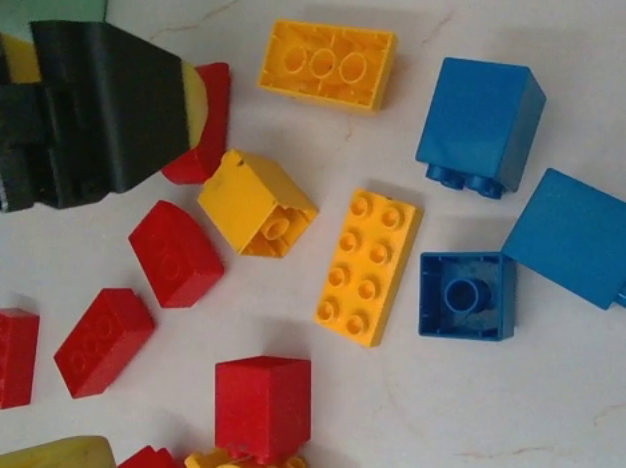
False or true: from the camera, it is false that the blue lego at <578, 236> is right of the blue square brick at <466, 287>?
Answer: false
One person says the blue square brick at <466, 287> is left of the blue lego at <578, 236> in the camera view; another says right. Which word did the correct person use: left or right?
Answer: left
